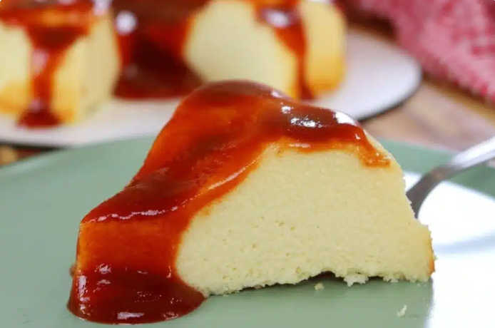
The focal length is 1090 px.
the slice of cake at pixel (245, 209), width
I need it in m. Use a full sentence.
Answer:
The breadth of the slice of cake at pixel (245, 209) is about 0.056 m.
